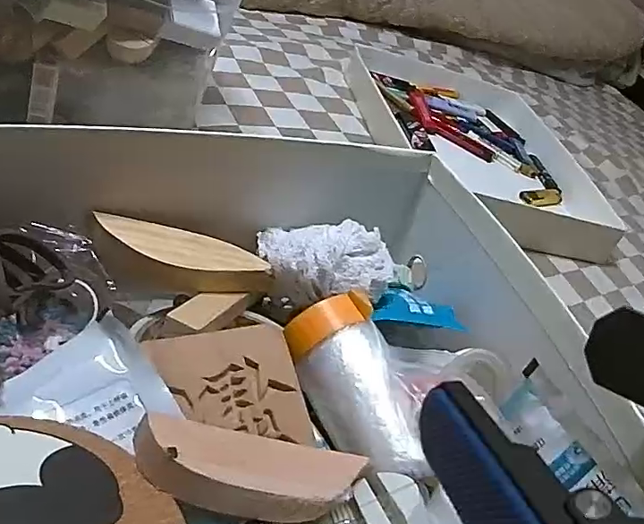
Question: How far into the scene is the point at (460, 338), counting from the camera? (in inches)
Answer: 11.4 inches

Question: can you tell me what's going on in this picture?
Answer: a gripper is reaching over a white box full of wooden pieces, packets and other odds and ends, with a smaller box of pens behind it on a checkered surface.

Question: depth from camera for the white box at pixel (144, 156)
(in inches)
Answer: 9.9 inches

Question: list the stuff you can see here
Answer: there are white boxes, pens, wooden pieces, a clear container with an orange lid, a white bundle, a blue packet, a tube and a clear plastic bin.

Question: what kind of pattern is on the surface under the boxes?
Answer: it has a checkered pattern in white and grayish brown.

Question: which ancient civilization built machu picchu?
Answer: machu picchu was built by the inca.

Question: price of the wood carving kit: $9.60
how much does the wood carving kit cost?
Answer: the wood carving kit costs $9.60.

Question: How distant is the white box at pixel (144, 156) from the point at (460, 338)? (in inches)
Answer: 7.4 inches

